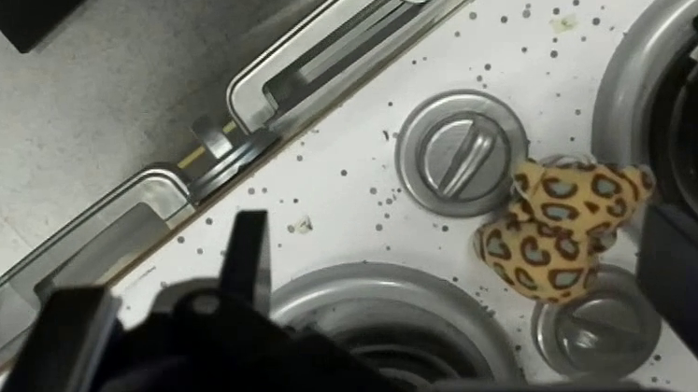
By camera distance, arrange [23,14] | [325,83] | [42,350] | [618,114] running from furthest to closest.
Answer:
1. [23,14]
2. [325,83]
3. [618,114]
4. [42,350]

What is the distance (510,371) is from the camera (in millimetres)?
307

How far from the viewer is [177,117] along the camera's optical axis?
2.843 feet

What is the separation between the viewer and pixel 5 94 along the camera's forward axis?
33.64 inches

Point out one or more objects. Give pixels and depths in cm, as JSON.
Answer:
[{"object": "plushie", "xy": [552, 230], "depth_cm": 25.7}]

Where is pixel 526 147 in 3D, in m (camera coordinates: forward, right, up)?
(0.278, 0.072, 0.020)

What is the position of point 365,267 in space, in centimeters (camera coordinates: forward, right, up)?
(29.7, 0.7, -3.1)

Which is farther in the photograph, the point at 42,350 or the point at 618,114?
the point at 618,114

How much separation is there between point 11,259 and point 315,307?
2.519 feet

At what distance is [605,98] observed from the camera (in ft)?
0.881

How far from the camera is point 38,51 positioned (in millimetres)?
839

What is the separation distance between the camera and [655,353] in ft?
0.994

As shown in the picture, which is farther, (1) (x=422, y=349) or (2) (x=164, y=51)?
(2) (x=164, y=51)

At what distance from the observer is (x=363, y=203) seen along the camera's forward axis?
0.959 feet

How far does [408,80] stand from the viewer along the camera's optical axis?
0.278 m

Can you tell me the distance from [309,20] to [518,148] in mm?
181

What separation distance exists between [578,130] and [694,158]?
4.3cm

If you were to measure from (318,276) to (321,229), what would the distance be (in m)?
0.021
